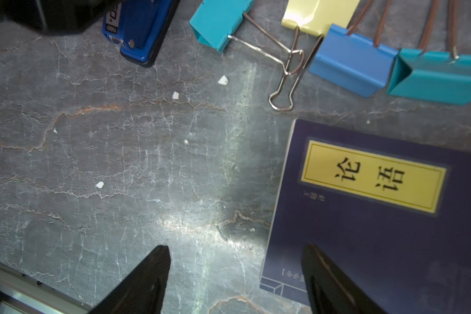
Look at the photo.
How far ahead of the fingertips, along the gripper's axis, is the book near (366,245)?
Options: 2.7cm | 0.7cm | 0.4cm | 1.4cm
2.7cm
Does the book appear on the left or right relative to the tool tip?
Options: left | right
right
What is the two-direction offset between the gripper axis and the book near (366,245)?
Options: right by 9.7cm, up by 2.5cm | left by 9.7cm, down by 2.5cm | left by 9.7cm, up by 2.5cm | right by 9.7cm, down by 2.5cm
right by 9.7cm, down by 2.5cm
